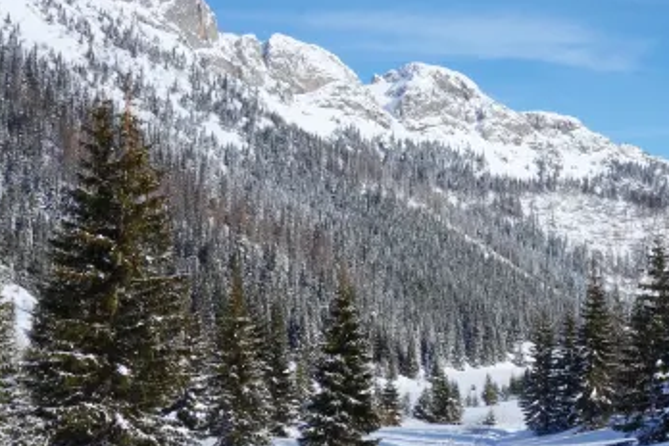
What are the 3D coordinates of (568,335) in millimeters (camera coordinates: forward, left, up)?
(53143, -15915, -7646)

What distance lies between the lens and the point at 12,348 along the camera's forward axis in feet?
156

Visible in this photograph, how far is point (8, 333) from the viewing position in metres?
46.2

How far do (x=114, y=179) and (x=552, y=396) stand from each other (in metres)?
45.4

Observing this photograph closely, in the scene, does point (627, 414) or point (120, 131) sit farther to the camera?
point (627, 414)

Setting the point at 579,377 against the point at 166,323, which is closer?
the point at 166,323

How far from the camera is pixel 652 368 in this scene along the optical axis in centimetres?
3278

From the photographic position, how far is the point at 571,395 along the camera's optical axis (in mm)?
52571

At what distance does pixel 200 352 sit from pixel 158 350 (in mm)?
22879

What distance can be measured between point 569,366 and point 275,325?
19787mm

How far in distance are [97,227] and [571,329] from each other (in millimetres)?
38962

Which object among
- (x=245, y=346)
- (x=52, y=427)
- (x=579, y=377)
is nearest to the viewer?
(x=52, y=427)

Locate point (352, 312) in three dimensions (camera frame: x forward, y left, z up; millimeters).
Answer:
(31556, -858, -3366)

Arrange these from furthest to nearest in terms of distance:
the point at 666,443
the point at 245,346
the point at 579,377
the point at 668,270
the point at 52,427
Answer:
the point at 579,377, the point at 245,346, the point at 668,270, the point at 666,443, the point at 52,427

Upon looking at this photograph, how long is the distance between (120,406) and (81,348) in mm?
1605

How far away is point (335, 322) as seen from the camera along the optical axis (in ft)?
104

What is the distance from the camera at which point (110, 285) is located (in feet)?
66.6

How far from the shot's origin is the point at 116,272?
20.4 meters

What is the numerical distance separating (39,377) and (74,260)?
114 inches

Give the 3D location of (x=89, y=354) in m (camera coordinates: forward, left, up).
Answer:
(19.87, 5.40, -2.88)

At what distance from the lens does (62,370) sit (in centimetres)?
1983

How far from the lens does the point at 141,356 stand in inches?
812
